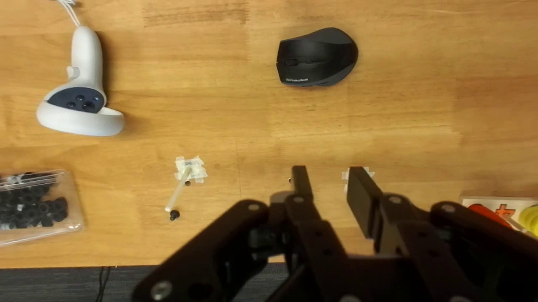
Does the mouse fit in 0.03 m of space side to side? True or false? False
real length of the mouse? 0.10 m
